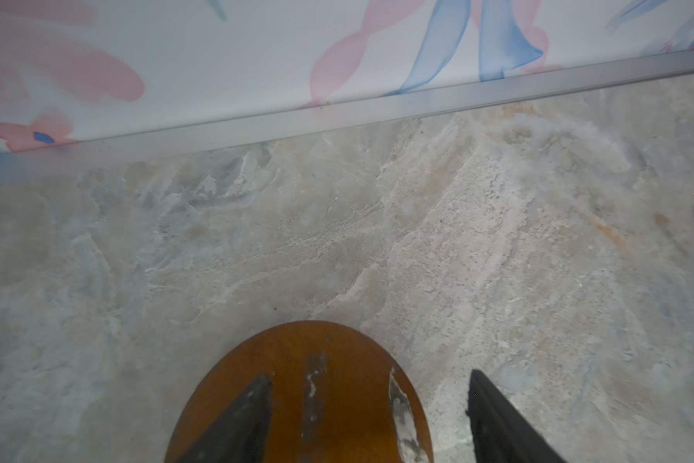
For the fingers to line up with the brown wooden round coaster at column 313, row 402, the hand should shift 0.9in left.
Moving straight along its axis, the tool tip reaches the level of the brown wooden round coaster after 0.2in.
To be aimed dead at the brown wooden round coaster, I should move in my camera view down.
